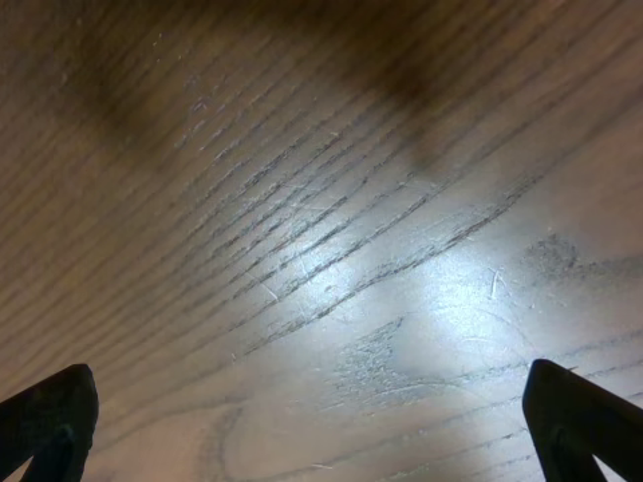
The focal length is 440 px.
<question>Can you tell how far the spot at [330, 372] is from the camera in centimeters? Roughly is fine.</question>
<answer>16</answer>
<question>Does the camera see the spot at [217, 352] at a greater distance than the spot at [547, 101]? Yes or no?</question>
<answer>yes</answer>
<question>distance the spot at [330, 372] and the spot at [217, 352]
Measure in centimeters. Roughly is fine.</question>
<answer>4</answer>
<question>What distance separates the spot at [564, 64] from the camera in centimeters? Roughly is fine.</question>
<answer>11</answer>
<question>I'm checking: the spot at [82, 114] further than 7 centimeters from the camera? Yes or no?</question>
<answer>yes</answer>
